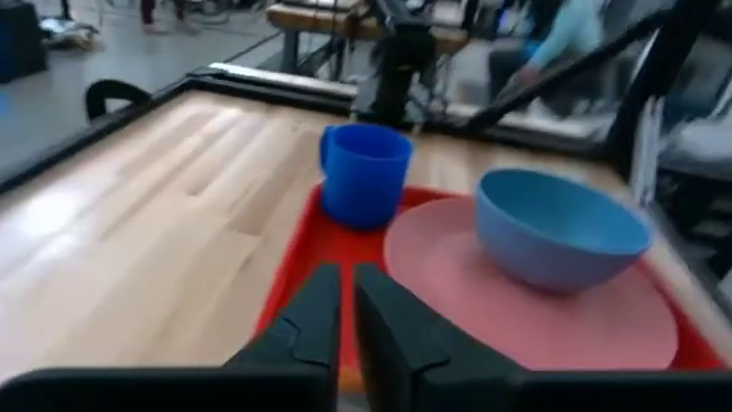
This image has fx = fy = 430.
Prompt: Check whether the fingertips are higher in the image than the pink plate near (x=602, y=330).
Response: Yes.

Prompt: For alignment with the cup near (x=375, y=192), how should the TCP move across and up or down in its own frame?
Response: Right by 5.4 cm, down by 7.7 cm.

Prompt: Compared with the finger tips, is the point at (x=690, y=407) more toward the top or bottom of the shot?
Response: Bottom.

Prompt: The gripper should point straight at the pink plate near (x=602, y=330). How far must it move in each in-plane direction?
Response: Right by 23.2 cm, down by 16.0 cm.

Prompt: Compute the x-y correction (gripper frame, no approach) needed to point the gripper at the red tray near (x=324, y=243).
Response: Right by 0.3 cm, down by 12.7 cm.

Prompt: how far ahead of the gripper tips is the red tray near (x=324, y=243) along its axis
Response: 30.5 cm.

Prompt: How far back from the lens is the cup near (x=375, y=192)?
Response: 43.7 cm.

